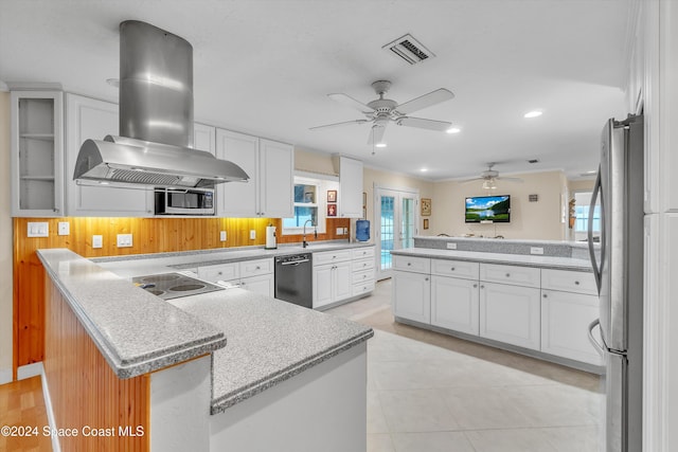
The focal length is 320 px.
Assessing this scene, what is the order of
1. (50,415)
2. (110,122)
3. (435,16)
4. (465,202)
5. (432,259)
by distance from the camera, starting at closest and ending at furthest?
1. (435,16)
2. (50,415)
3. (110,122)
4. (432,259)
5. (465,202)

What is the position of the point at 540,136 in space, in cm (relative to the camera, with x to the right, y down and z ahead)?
(266, -119, 425)

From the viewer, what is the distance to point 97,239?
3.08 metres

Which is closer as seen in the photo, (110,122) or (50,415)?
(50,415)

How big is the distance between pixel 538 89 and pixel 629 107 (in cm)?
71

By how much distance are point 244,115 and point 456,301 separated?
9.80 ft

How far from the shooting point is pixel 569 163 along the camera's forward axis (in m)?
6.30

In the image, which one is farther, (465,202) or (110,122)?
(465,202)

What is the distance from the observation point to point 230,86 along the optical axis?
2.64m

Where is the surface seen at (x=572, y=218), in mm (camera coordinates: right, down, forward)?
(6515, -207, 8992)

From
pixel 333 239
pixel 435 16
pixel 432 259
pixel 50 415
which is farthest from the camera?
pixel 333 239

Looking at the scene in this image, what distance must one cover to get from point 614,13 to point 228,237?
3.96 meters

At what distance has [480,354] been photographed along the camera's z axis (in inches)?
124

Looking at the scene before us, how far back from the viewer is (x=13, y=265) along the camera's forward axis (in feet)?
8.81

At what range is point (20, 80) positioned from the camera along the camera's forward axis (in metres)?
2.51

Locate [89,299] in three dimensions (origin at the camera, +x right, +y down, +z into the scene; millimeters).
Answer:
(-769, 225, 994)

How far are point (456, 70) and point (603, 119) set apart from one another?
7.53 feet

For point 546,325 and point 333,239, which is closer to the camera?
point 546,325

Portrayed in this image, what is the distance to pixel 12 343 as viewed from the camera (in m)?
2.71

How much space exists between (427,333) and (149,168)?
321 cm

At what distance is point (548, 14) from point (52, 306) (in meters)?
3.30

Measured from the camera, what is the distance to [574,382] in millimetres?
2602

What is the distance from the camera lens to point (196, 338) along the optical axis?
0.68 meters
